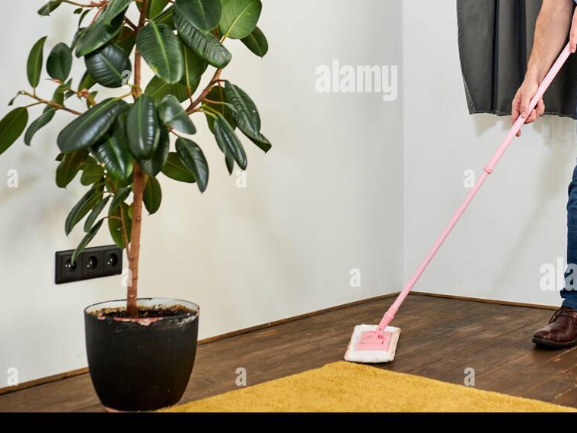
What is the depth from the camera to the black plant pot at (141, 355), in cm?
175.0
